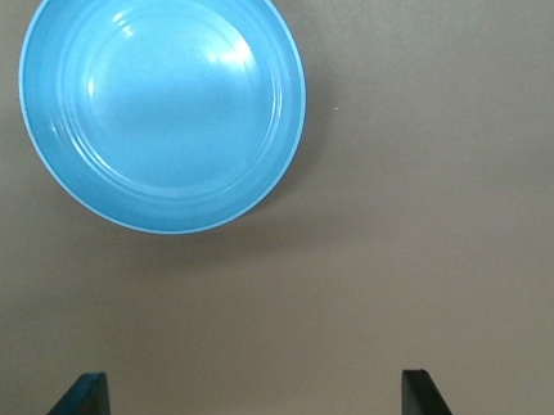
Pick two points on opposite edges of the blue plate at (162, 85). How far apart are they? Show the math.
Real size ~ 19.6 cm
Opposite edges: (19, 89), (305, 89)
Size in pixels = 305 - 19 = 286 px
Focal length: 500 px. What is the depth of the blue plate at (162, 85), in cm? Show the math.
Distance from the camera = focal length * real size / size in pixels = 500 * 19.6 / 286 = 34.3 cm
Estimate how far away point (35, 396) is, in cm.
43.7
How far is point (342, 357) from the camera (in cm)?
43.0
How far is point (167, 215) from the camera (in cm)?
37.6
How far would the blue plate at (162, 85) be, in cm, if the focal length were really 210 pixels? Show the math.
Distance from the camera = focal length * real size / size in pixels = 210 * 19.6 / 286 = 14.4 cm
